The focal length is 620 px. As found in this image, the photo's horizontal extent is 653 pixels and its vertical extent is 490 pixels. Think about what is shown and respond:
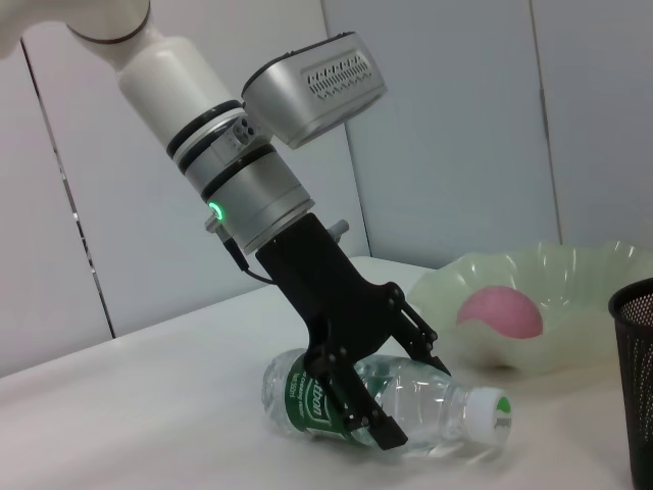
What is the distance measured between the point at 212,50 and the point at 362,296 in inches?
22.96

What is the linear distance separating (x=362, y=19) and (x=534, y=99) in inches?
12.37

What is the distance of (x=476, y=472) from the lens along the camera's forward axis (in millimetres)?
372

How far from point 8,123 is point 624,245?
27.27 inches

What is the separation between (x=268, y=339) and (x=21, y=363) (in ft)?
1.10

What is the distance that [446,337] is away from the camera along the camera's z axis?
1.615 feet

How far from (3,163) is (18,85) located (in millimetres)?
96

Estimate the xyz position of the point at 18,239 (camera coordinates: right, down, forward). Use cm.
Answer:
(-38.8, -0.9, 76.9)

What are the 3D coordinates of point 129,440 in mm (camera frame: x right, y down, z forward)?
(-168, 159, 512)

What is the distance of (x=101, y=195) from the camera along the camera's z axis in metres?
0.81

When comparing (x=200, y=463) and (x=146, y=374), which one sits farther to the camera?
(x=146, y=374)

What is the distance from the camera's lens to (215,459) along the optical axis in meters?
0.45

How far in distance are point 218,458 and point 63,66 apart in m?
0.55

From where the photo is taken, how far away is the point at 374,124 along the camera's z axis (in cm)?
88.2

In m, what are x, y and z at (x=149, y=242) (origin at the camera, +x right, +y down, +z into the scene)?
(-0.249, -0.005, 0.838)

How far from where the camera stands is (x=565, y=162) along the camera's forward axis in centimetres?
60.7

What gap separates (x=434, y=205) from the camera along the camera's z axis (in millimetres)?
816

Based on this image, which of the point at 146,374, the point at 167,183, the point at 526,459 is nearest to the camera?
the point at 526,459

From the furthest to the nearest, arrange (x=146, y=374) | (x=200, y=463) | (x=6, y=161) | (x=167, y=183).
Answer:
(x=167, y=183), (x=6, y=161), (x=146, y=374), (x=200, y=463)

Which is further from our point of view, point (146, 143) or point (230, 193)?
point (146, 143)

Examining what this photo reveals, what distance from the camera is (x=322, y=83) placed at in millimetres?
346

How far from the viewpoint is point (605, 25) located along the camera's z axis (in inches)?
20.74

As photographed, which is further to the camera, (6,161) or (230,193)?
(6,161)
